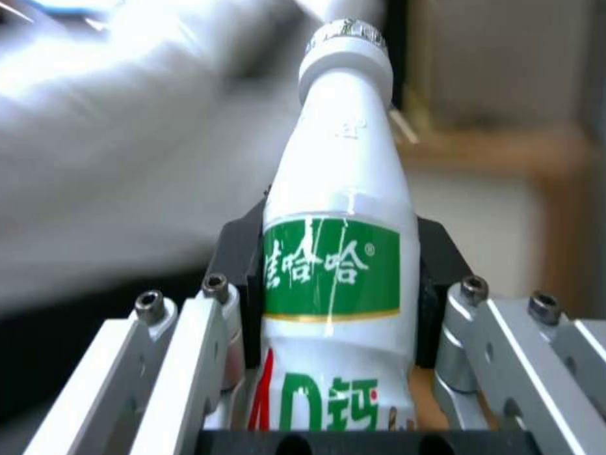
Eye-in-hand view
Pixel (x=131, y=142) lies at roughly 36.8 cm from the camera.
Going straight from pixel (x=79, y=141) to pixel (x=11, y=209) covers 8.1 cm.
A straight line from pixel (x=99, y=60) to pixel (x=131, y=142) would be 7.2 cm long.
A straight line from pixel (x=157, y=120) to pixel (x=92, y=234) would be 12.3 cm long.
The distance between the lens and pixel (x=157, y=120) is 38.3 cm.
